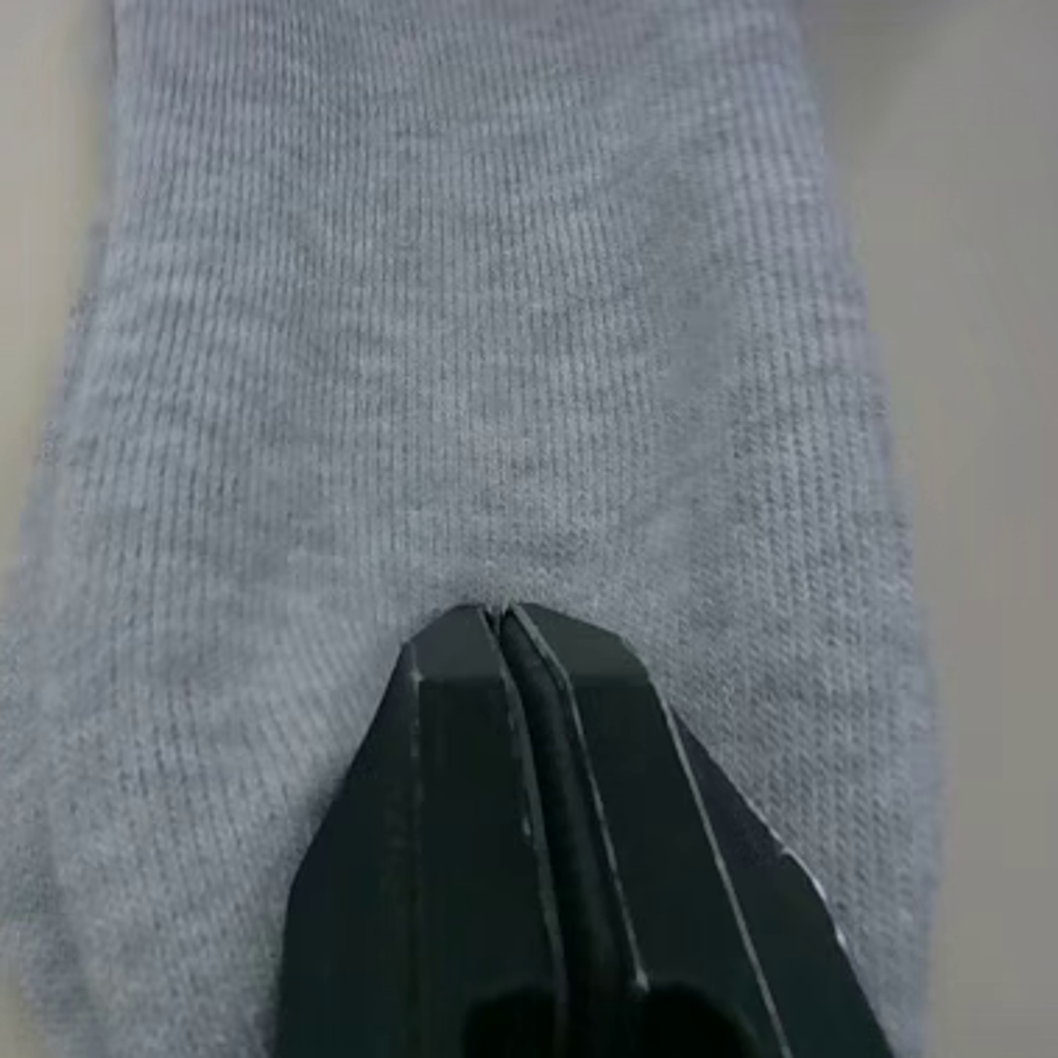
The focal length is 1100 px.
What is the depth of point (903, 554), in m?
0.090
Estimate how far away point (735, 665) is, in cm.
8.8
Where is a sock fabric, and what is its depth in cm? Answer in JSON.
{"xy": [473, 305], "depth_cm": 10.9}
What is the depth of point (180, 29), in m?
0.115
